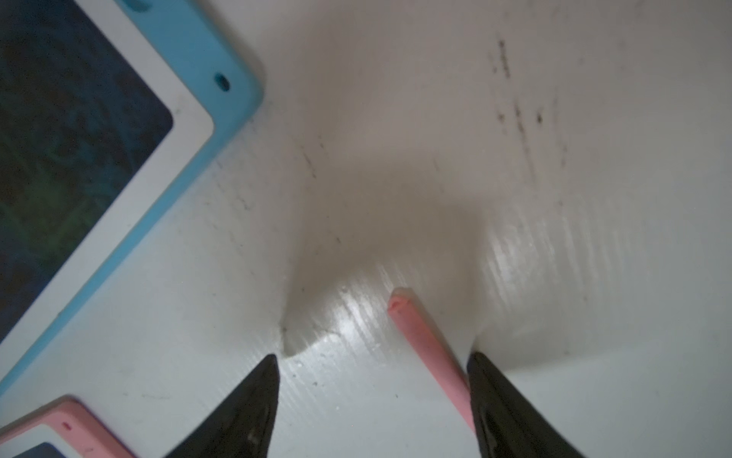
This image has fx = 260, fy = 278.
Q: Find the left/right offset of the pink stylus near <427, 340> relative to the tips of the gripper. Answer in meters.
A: 0.021 m right
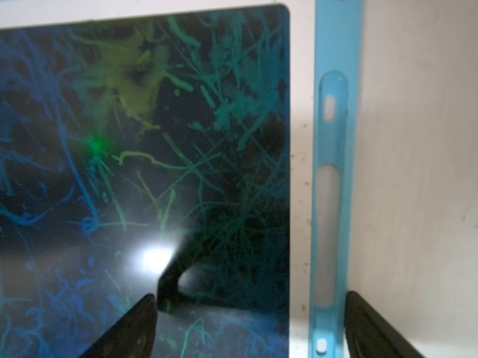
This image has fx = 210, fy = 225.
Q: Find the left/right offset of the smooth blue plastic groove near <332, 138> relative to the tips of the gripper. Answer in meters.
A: 0.033 m right
